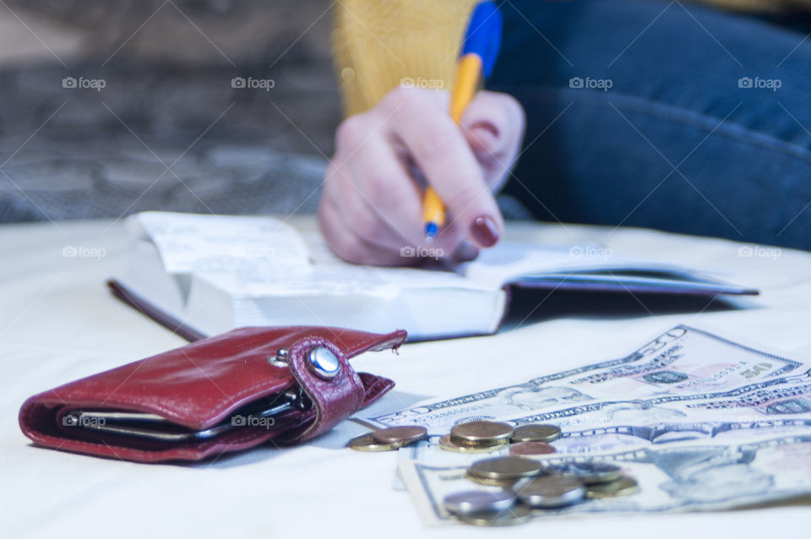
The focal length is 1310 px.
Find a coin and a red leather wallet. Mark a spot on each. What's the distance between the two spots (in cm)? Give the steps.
Coin: pixel (498, 517), depth ~ 32.3 cm
Red leather wallet: pixel (212, 397), depth ~ 36.2 cm
Offset in the image plane ~ 8.0 cm
Depth offset = 36.2 - 32.3 = 3.9 cm
Distance = sqrt(offset in the image plane**2 + depth offset**2) = sqrt(8.0**2 + 3.9**2) = 8.9 cm
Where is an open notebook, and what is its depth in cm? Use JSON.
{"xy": [344, 293], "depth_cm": 47.6}
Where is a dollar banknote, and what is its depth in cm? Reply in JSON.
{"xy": [614, 383], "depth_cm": 42.6}
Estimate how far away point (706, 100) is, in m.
0.714
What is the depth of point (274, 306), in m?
0.472
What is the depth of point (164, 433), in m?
0.369
